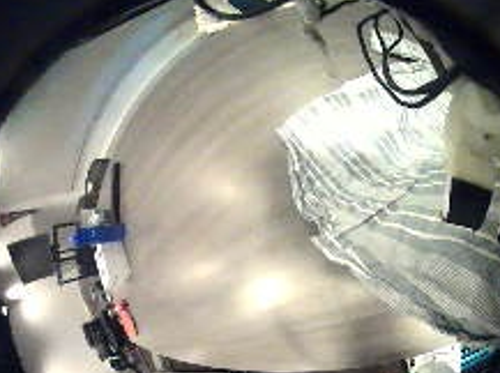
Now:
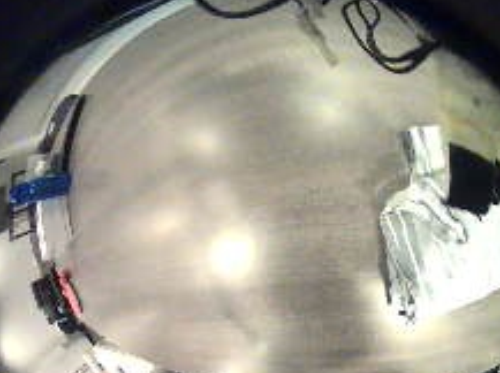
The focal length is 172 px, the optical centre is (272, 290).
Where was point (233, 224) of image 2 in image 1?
[237, 238]
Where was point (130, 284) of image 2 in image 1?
[179, 295]
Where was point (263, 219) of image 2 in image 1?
[252, 231]
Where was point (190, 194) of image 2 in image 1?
[212, 226]
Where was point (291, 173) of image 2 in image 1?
[261, 201]
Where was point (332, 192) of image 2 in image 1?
[284, 203]
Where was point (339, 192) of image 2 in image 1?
[288, 202]
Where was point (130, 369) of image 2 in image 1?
out of view
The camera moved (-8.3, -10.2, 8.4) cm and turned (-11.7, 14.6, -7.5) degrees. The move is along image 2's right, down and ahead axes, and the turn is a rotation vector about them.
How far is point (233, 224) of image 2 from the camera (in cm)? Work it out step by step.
Match in image 1: (237, 238)
Lens distortion: small
Corrected for the turn = (237, 238) rotated by (11.7, -14.6, 7.5) degrees = (193, 181)
Parallax in y = 181 - 224 = -43 px
Pixels from centre = 181 - 290 = -109 px
Depth = (focal length * move down - pixels from centre * move ahead) / parallax = (172 * (-10.2) - (-109) * 8.4) / (-43) = (-1754.4 - (-915.6)) / (-43) = -838.8 / (-43) = 19.5 cm
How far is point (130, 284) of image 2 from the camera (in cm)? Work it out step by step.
Match in image 1: (179, 295)
Lens distortion: too large to triangulate
Depth by eye ≈ 29.2 cm
